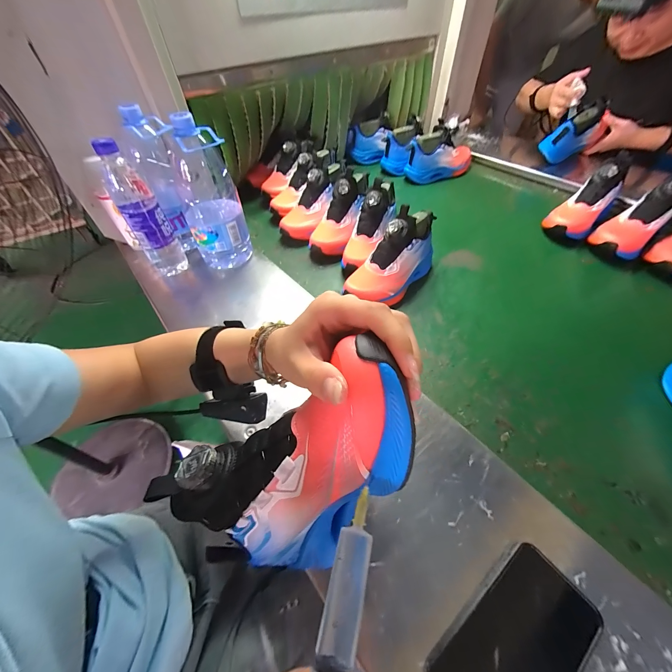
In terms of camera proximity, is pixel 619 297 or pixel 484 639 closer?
pixel 484 639

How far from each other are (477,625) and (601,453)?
0.858 feet

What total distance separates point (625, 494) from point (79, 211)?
2.421m

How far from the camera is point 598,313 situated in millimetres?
533

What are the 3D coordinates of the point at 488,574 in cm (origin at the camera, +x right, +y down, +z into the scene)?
(14.2, 22.3, 26.4)

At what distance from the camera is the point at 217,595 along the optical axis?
1.141 feet

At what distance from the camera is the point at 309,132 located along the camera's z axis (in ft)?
2.680

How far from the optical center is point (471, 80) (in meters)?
1.047

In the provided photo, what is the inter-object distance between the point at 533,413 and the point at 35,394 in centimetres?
53.2

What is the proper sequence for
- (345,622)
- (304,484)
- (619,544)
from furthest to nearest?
1. (619,544)
2. (304,484)
3. (345,622)

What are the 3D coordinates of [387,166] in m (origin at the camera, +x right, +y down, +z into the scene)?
(0.162, -0.535, 0.895)

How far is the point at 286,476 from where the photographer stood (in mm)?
173

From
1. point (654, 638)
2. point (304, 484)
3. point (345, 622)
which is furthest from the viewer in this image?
point (654, 638)

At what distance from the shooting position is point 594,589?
26.0 centimetres

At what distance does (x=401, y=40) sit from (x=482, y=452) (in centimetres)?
103.8

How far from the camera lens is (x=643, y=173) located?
83.9cm

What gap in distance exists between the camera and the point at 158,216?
49.6 cm

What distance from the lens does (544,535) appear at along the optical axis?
28.9cm

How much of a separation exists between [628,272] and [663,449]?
1.230 ft

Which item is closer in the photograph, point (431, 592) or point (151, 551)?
point (431, 592)

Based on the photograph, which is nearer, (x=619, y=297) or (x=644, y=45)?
(x=619, y=297)

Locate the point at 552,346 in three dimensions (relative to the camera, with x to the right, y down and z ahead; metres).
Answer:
(0.364, 0.017, 0.474)

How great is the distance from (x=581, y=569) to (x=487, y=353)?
0.273 metres
